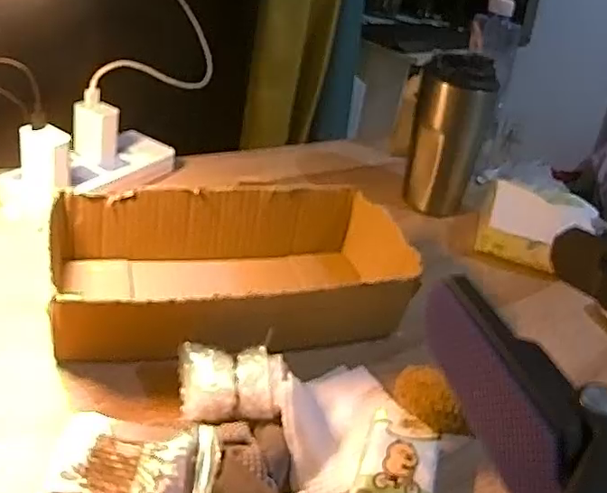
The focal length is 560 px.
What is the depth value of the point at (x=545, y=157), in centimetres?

217.5

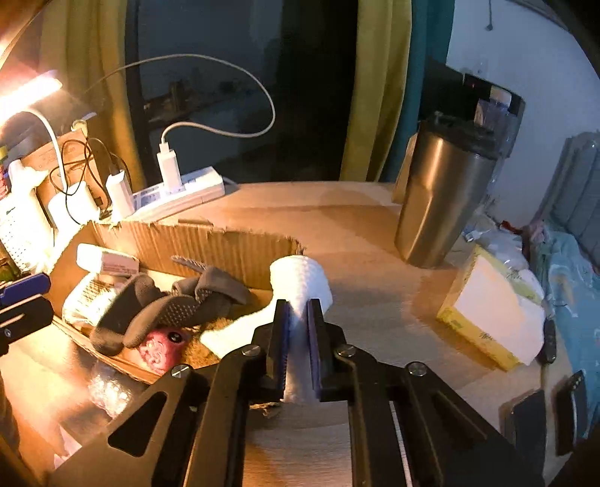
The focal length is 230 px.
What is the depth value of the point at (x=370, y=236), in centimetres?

28.8

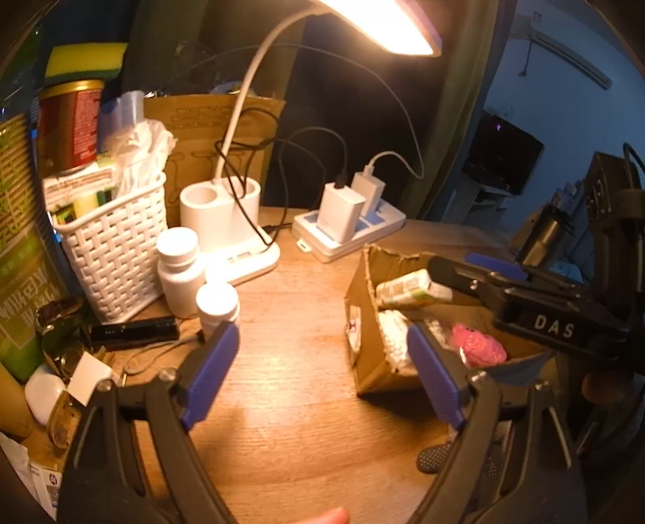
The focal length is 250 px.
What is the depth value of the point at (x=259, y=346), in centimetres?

20.2

